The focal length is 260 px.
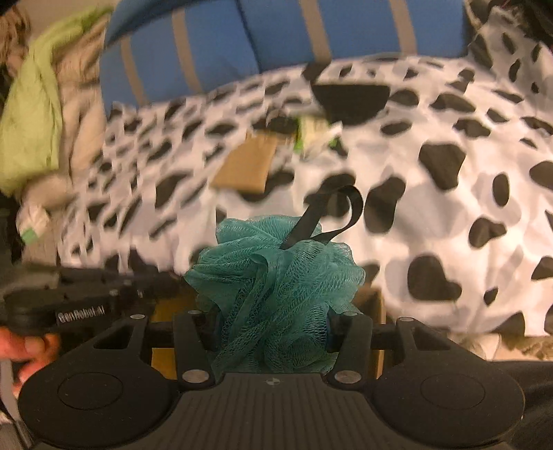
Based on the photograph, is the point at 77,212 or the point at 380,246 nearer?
the point at 380,246

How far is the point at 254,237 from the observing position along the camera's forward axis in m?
0.127

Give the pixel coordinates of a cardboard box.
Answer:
(374,311)

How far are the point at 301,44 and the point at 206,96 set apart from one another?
0.330 metres

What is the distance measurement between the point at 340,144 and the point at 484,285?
0.274 meters

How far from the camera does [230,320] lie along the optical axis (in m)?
0.112

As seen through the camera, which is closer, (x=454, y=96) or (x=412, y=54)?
(x=454, y=96)

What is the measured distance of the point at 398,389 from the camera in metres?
0.049

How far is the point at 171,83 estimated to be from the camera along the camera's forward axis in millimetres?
658

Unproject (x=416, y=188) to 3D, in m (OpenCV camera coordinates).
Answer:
(0.169, -0.061, 0.266)

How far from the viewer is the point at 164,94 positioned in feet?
2.256

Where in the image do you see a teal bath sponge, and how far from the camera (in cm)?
(272, 277), 11.3 cm

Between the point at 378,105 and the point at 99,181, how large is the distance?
71.5 cm

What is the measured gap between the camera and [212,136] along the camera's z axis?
50.5 cm

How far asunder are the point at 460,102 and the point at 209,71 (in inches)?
25.38

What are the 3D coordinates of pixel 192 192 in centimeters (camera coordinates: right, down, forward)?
(-13.1, -7.8, 40.3)

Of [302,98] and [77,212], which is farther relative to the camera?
[77,212]

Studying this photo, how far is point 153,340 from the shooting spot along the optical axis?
3.24 inches

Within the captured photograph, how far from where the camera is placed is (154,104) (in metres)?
0.718
